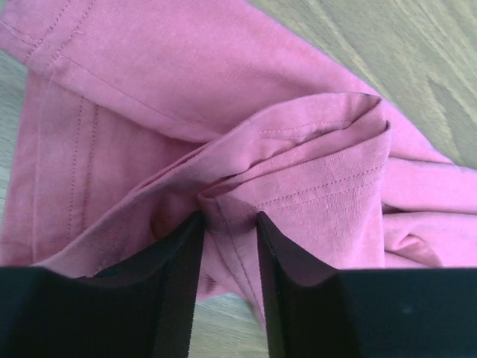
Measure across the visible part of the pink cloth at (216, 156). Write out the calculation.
Actual span ≈ 24.8 cm
Edge pixels: (15, 156), (443, 156)
Span in pixels = 443 - 15 = 428 px
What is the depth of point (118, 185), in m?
0.14
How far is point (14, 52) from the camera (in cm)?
11.4
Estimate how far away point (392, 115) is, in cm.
17.6
